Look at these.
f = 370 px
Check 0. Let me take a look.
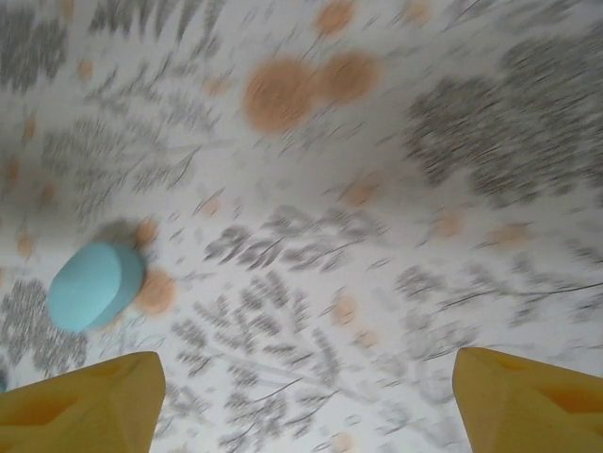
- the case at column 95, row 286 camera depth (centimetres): 21.0
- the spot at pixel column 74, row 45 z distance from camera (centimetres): 27.0
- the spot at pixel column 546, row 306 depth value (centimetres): 16.9
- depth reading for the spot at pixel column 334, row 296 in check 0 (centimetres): 19.7
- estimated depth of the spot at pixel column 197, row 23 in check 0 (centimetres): 24.1
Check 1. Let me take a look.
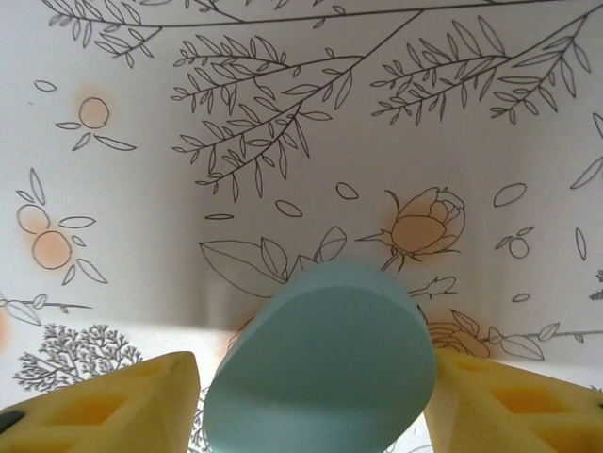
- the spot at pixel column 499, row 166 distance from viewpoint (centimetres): 8.8
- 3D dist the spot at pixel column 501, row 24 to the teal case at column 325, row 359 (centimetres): 8.3
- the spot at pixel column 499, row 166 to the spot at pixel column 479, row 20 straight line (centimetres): 3.3
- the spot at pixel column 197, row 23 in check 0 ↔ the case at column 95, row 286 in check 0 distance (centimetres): 17.8
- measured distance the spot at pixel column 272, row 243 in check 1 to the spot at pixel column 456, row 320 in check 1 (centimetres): 5.3
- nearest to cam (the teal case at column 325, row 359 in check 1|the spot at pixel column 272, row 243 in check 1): teal case at column 325, row 359 in check 1
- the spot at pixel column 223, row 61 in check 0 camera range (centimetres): 23.2
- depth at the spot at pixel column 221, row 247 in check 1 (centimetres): 10.1
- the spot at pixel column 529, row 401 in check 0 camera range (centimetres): 6.5
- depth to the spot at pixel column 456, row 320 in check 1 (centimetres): 9.8
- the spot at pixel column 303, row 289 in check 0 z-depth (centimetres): 20.3
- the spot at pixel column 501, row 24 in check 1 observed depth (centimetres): 8.2
